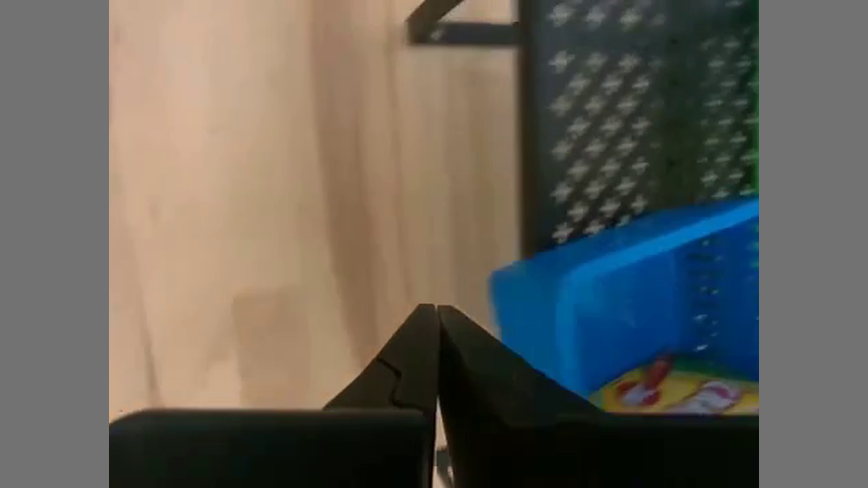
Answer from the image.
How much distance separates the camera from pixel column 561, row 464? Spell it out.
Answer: four centimetres
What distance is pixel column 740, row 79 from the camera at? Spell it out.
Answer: twenty centimetres
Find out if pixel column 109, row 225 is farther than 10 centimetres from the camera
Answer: yep
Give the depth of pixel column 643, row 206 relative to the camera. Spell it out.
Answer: nineteen centimetres
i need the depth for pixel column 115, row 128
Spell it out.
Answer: twenty-two centimetres
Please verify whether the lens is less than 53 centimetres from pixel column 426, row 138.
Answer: yep
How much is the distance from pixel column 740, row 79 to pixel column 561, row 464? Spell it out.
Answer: twenty-two centimetres
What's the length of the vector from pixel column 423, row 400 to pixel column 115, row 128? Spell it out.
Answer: twenty-five centimetres
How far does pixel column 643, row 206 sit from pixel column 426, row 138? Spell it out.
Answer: fifteen centimetres
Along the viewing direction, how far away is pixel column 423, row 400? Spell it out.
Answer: six centimetres
